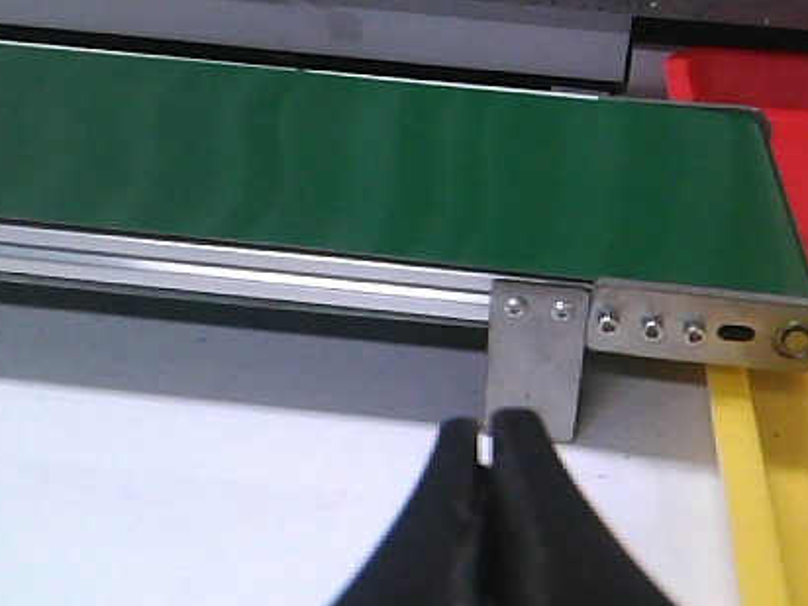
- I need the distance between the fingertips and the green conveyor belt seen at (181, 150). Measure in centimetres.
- Approximately 30.3 cm.
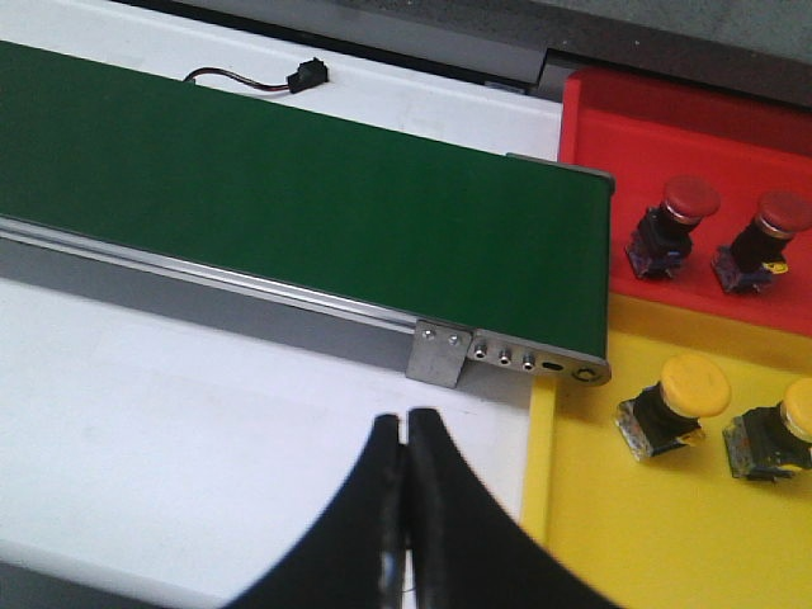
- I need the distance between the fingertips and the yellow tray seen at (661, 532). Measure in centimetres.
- Approximately 31.4 cm.
